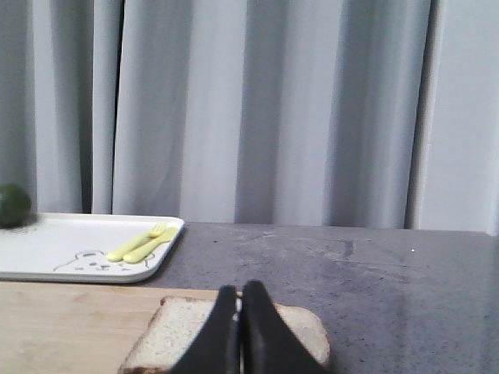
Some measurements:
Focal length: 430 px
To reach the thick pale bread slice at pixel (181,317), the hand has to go left.
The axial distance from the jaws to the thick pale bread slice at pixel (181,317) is 18.9 cm.
